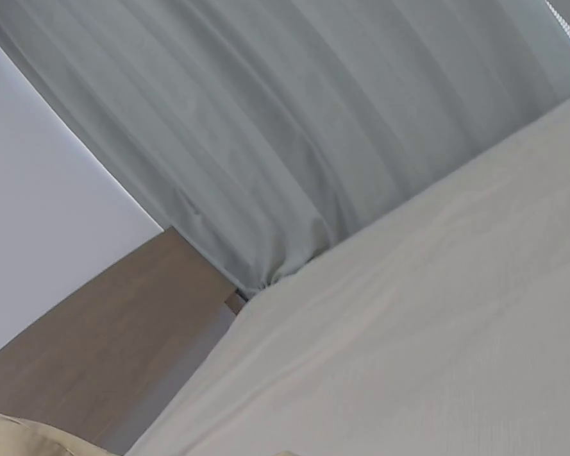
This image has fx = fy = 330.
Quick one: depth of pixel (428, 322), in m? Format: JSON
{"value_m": 0.347}
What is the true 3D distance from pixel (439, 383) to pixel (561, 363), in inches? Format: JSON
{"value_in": 4.2}
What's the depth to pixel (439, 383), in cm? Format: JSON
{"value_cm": 24.8}
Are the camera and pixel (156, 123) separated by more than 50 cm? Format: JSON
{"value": true}
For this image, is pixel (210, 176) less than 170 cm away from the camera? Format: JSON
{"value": true}
